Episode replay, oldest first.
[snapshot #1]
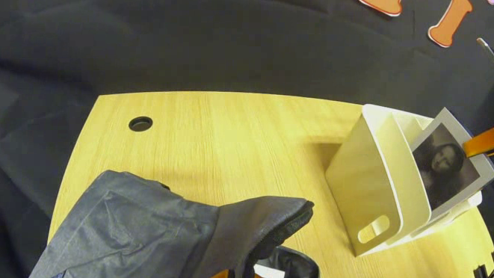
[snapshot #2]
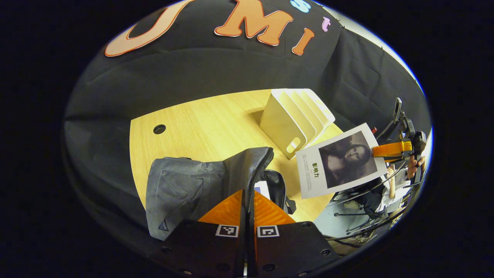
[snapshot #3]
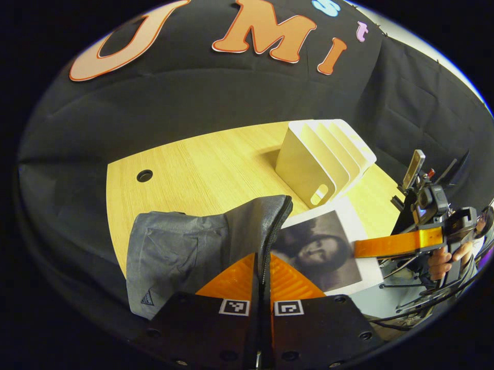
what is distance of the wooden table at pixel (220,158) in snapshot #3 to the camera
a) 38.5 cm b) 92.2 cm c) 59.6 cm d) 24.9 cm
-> c)
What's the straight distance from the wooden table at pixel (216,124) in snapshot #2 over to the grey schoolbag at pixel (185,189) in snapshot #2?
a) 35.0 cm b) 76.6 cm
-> a)
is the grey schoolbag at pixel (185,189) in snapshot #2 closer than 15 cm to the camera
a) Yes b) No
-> b)
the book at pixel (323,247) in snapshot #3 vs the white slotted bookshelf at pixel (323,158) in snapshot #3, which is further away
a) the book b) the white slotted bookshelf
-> b)
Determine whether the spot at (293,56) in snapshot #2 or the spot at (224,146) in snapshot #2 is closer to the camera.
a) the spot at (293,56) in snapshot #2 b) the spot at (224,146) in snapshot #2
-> b)
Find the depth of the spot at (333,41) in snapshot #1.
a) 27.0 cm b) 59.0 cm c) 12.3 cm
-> b)
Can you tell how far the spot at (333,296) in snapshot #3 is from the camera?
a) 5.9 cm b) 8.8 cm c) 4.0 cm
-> a)
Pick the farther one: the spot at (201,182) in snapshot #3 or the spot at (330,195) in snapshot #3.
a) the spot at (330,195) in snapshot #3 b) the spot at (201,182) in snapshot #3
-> b)
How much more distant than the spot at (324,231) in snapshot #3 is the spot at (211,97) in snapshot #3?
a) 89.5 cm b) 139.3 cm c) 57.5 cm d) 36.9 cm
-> d)
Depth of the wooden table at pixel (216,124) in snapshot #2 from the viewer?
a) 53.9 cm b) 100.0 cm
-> a)
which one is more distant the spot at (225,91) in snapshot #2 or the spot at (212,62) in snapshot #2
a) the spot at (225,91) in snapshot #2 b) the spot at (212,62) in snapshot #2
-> a)
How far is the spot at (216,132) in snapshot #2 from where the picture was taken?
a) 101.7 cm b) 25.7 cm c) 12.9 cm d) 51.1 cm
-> d)
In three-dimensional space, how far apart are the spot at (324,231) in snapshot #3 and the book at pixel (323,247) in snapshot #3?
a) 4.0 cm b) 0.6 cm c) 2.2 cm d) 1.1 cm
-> c)
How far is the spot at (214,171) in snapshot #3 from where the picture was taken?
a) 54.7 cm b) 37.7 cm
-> a)
